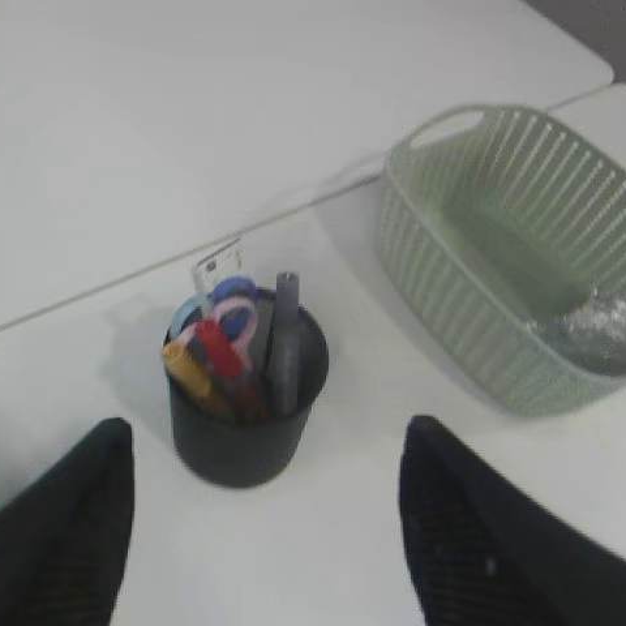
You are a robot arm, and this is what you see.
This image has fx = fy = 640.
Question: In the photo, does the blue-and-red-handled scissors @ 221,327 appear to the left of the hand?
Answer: Yes

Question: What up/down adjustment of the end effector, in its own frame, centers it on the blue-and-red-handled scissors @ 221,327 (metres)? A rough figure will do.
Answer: Down: 0.06 m.

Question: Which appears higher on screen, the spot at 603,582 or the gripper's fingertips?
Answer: The gripper's fingertips.

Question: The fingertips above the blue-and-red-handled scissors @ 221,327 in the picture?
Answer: No.

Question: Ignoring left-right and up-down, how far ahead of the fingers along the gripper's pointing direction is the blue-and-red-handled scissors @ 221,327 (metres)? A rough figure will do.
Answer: Approx. 0.19 m.

